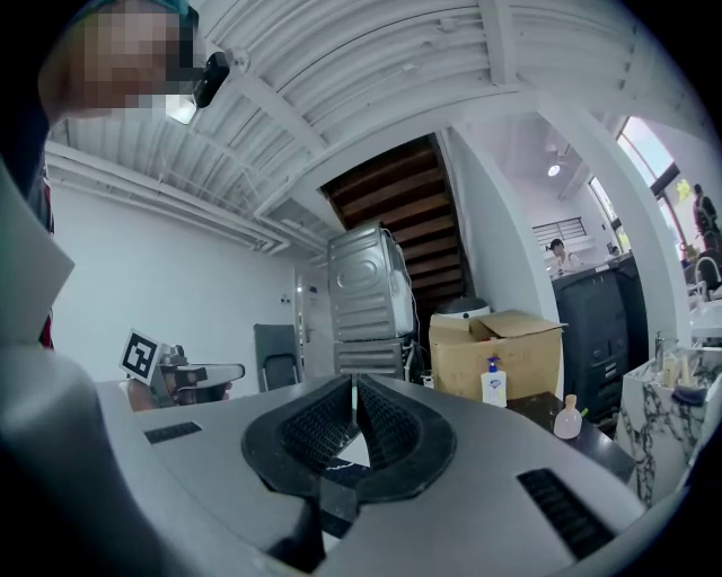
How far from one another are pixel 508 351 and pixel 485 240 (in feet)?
3.887

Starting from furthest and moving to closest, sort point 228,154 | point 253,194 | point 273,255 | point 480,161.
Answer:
1. point 273,255
2. point 253,194
3. point 228,154
4. point 480,161

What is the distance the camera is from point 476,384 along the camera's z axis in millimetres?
543

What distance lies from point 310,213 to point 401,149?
139.7 cm

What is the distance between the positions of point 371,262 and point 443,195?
1246 millimetres

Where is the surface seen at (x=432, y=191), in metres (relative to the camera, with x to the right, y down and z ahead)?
(0.777, -1.040, 1.606)

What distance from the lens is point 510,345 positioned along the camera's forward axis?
0.491 meters

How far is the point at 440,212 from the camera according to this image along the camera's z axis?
5.738 ft

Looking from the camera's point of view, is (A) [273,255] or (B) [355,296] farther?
(A) [273,255]

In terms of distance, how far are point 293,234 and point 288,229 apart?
127mm

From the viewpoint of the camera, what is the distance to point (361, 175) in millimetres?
1582

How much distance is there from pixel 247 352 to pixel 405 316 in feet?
6.356

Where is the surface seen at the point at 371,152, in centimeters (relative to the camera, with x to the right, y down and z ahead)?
(10.0, -117.6, 125.2)

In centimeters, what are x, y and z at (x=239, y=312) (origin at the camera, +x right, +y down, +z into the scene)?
(-151.2, 31.6, 186.9)

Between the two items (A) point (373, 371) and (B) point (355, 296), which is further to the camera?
(B) point (355, 296)

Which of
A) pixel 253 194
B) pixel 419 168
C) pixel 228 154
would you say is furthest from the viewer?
pixel 253 194

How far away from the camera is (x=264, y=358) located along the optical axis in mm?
1837

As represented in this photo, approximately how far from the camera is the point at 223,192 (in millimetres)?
1530

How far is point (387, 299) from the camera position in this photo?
107.6 cm

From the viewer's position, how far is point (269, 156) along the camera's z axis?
1304 millimetres

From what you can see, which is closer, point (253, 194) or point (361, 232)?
point (361, 232)

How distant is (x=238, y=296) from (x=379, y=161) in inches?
89.78

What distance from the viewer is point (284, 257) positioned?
8.767 ft
